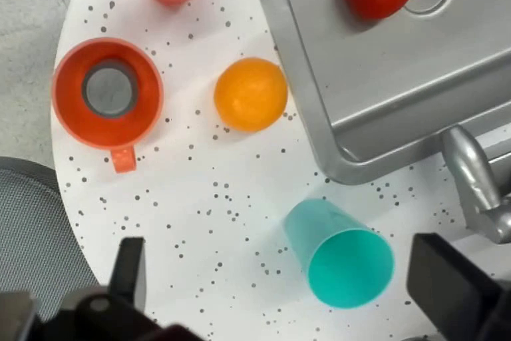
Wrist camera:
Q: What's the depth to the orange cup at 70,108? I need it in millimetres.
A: 262 mm
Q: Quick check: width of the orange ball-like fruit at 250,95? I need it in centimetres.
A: 4.1 cm
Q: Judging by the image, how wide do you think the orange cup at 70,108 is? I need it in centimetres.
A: 5.7 cm
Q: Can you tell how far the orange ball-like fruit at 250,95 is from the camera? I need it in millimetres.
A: 265 mm
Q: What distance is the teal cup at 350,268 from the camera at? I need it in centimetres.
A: 27.7 cm
